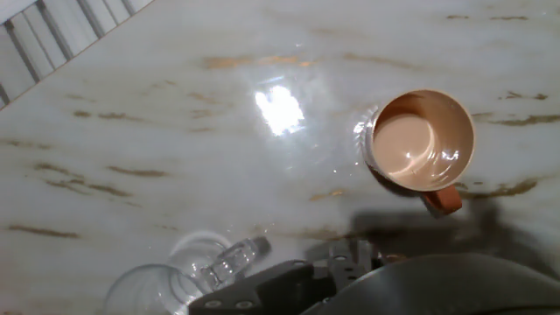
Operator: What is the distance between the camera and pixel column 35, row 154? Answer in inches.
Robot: Roughly 17.9 inches from the viewpoint.
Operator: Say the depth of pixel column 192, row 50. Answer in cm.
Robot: 43.8 centimetres, roughly.
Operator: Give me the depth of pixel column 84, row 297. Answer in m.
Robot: Estimated at 0.450 metres.
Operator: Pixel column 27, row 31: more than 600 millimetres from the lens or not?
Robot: no
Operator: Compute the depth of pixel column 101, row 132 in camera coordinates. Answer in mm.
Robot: Approximately 447 millimetres.
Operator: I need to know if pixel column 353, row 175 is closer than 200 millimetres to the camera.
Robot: no
